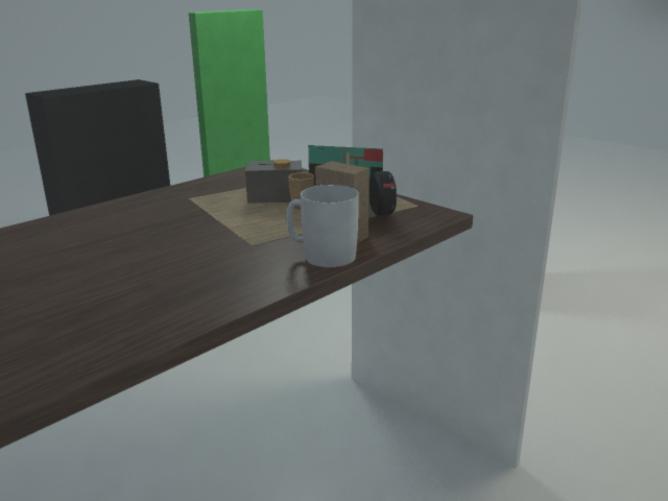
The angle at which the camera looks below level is 23°.
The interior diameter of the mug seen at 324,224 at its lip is 9.1 cm.
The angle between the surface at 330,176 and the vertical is 0°.
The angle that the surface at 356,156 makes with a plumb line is 0°.
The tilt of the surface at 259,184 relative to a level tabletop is 90°.
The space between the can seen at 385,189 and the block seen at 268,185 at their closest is 14.2 cm.
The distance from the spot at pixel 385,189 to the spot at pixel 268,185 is 25.9 cm.
